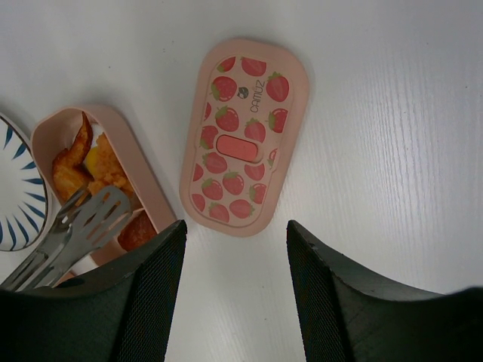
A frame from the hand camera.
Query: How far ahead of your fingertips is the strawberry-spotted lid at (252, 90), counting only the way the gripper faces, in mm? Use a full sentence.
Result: Along the gripper's pointing direction, the strawberry-spotted lid at (252, 90) lies ahead of the fingertips by 152 mm.
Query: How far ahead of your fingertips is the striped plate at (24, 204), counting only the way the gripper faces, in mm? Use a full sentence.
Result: Along the gripper's pointing direction, the striped plate at (24, 204) lies ahead of the fingertips by 145 mm.
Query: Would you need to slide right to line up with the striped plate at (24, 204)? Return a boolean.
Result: false
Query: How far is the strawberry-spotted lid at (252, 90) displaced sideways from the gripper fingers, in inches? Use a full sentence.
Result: To be in line with the strawberry-spotted lid at (252, 90), the fingertips should slide 0.5 in right.
